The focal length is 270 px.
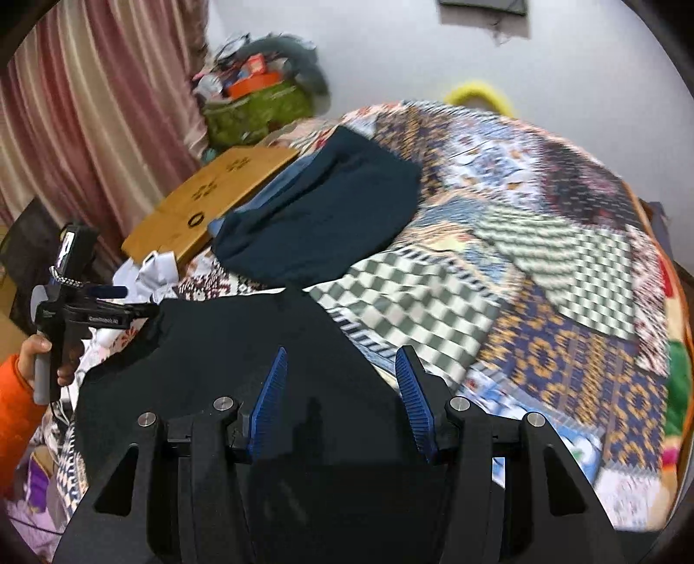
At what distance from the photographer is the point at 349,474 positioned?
0.131 m

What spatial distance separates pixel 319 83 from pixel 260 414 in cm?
166.1

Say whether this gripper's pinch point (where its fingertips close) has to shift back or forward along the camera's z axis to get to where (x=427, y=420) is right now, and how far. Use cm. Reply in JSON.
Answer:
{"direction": "back", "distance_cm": 5.8}

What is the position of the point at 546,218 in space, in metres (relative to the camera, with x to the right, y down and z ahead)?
(0.335, -0.113, 0.326)

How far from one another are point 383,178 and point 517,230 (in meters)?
0.229

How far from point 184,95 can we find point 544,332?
6.546 feet

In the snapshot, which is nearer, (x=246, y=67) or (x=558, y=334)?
(x=558, y=334)

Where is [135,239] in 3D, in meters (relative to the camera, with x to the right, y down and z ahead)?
(-0.568, -0.135, 0.584)

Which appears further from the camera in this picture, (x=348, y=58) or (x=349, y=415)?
(x=348, y=58)

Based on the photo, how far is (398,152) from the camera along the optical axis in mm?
505

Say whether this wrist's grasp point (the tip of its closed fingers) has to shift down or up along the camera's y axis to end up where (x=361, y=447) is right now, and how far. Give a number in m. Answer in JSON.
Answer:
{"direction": "down", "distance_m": 0.060}

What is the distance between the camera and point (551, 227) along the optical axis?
308mm

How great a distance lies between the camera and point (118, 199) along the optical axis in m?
1.062

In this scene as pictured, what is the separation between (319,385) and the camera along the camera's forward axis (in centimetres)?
17.0

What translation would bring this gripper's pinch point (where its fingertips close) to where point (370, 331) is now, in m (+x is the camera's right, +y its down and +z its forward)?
(0.025, -0.001, 0.093)

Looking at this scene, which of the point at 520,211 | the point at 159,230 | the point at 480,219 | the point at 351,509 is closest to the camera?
the point at 351,509

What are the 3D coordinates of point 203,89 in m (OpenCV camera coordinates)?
(-0.857, -1.263, 1.193)

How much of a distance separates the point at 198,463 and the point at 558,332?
327mm

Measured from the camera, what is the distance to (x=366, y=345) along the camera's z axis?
215 mm

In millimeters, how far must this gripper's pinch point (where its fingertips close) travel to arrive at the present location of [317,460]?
70

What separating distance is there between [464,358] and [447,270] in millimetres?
83

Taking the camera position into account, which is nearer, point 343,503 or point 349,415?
point 343,503

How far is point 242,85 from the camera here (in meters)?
1.032

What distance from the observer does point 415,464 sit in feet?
0.427

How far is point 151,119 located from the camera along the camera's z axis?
3.433ft

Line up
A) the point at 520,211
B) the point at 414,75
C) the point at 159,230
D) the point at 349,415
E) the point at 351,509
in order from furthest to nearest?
the point at 414,75 → the point at 159,230 → the point at 520,211 → the point at 349,415 → the point at 351,509

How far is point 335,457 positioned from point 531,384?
0.621 feet
